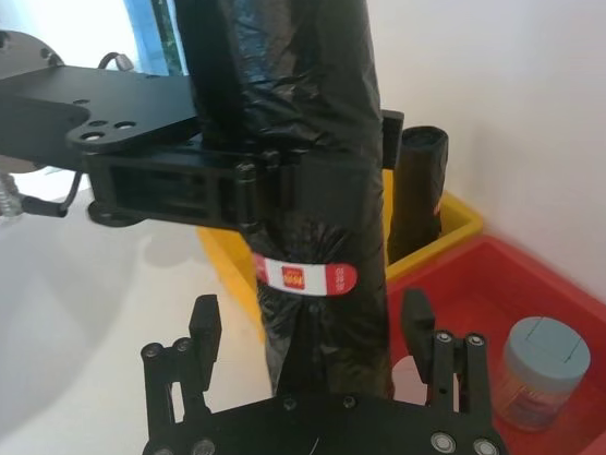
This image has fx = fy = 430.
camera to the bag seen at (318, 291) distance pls It's 147 mm away.
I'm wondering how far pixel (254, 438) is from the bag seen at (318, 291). Estimated: 62 mm.
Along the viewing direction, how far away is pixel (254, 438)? I'd estimate 91 mm.
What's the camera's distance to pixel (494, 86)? Estimated at 359 mm.
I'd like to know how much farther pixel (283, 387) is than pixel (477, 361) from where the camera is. by 35 mm
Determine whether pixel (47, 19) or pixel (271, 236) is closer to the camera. Should be pixel (271, 236).
